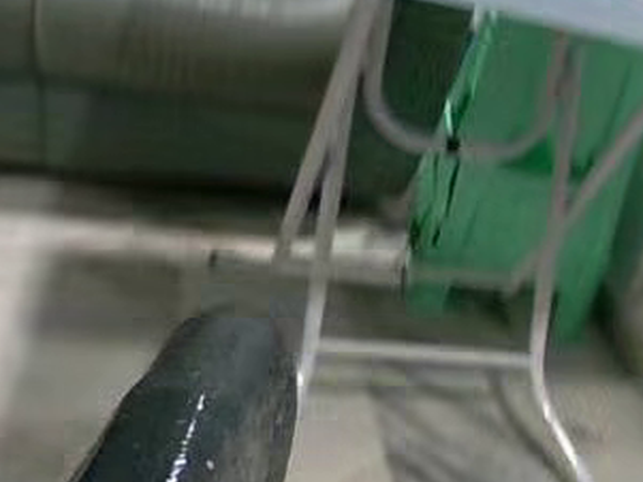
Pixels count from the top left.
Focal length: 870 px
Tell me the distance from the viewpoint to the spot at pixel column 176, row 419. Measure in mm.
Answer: Roughly 73 millimeters from the viewpoint.
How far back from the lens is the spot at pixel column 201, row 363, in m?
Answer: About 0.083 meters from the camera.
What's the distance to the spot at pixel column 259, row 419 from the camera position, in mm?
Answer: Its depth is about 81 millimeters.
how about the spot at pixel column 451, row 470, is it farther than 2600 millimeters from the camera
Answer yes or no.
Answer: no
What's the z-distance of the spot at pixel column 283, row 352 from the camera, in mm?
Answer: I'd estimate 96 millimeters.
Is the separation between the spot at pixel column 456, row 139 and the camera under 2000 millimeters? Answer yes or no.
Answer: yes
